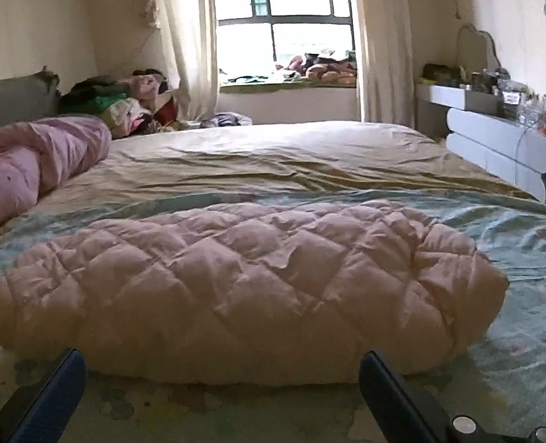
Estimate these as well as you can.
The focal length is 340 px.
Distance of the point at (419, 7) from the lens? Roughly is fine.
240 cm.

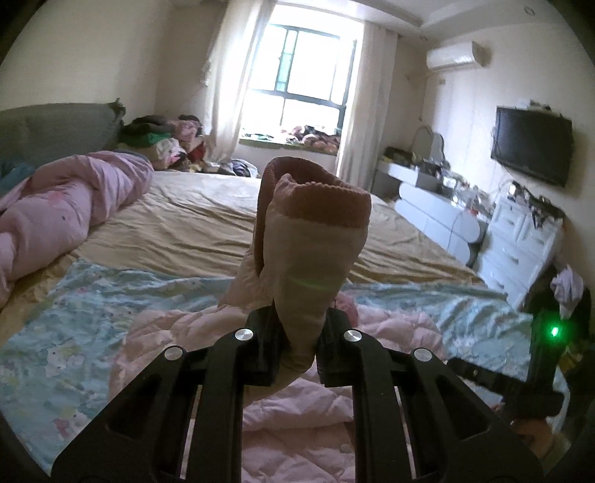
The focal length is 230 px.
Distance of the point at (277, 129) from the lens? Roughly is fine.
276 cm.

